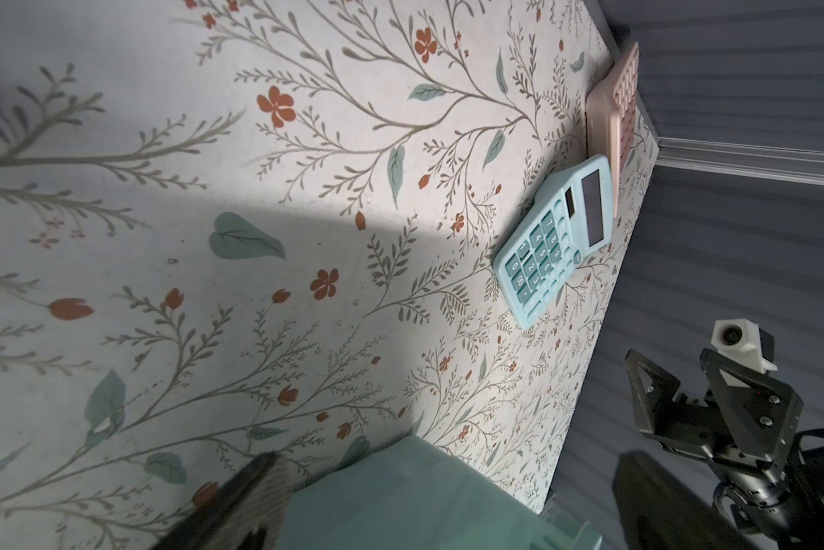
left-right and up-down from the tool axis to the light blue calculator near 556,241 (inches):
right by 4.2 and down by 1.6
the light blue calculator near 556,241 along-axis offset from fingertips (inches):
9.8
